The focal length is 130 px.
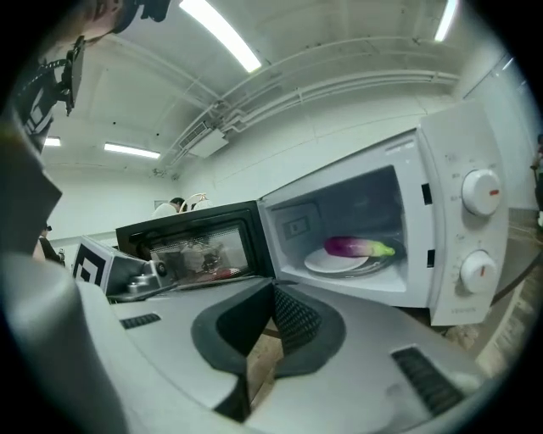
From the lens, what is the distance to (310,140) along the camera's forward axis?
2.129 meters

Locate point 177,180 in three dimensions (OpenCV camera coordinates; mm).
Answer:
(-3460, -1204, 3982)

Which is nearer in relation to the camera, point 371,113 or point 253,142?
point 371,113

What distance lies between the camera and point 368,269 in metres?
0.199

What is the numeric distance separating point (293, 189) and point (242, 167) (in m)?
2.845

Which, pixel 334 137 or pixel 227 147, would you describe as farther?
pixel 227 147

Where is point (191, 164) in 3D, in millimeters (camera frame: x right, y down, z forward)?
(-2607, -1580, 3570)

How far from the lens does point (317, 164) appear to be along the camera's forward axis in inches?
84.07

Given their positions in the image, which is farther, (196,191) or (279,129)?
(196,191)

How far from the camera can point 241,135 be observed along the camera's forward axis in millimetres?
2695

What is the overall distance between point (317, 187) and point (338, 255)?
17.7 centimetres

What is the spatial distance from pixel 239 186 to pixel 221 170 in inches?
28.63

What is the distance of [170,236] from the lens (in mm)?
231

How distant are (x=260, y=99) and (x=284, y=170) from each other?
5.114 feet

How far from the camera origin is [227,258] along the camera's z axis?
0.966 ft

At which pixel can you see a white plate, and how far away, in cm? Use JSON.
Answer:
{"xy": [340, 262], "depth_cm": 25.0}

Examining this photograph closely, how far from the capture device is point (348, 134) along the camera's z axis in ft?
6.035

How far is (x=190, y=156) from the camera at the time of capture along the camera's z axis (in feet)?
10.724

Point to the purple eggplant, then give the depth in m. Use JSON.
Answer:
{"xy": [355, 247], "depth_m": 0.231}
